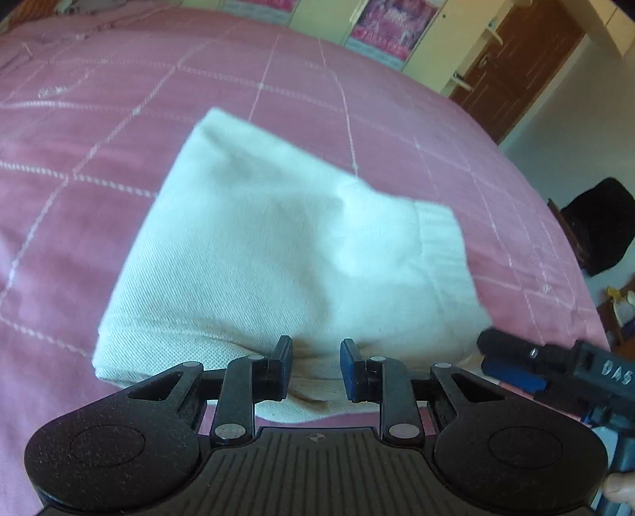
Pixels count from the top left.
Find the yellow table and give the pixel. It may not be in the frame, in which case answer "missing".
missing
Where in the image can you see the bed? It may not be in the frame, in which case answer "missing".
<79, 159>
